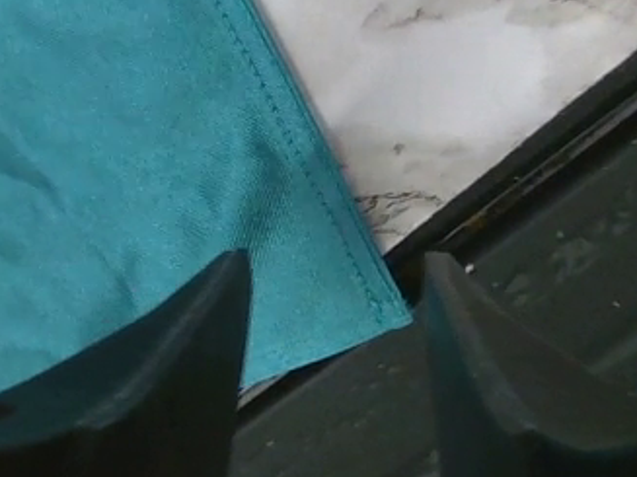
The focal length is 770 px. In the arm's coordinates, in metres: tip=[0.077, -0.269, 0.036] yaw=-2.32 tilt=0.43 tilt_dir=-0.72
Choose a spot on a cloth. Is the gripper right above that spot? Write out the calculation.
Cloth: at (22, 108)
Where the gripper would land: (341, 209)
Gap right in the picture ≈ -0.068 m
Gap up in the picture ≈ 0.025 m
Picture right, in the arm's axes = (cos(yaw), sin(yaw)) = (cos(-2.32), sin(-2.32)) = (-0.681, -0.732)
Picture up, in the arm's axes = (-sin(yaw), cos(yaw)) = (0.732, -0.681)
Move = gap right × picture right + gap up × picture up = -0.068 × (-0.681, -0.732) + 0.025 × (0.732, -0.681) = (0.065, 0.033) m
Goal = tip + move = (0.077, -0.269) + (0.065, 0.033) = (0.142, -0.236) m
Length of the move = √(0.065² + 0.033²) = 0.073 m
Lined up (within 0.02 m)? 0.073 ≥ 0.02, so no
